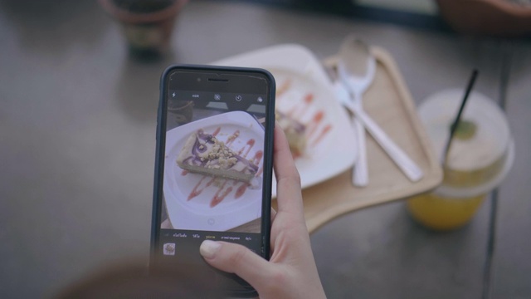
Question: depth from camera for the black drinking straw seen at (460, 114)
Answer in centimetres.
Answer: 84.9

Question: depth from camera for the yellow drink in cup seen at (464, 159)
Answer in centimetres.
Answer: 92.6

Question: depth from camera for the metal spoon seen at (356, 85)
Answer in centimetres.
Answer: 87.8

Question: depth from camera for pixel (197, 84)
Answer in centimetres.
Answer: 71.7

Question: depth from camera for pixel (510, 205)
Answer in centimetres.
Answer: 108.5

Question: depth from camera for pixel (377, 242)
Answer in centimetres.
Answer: 106.2

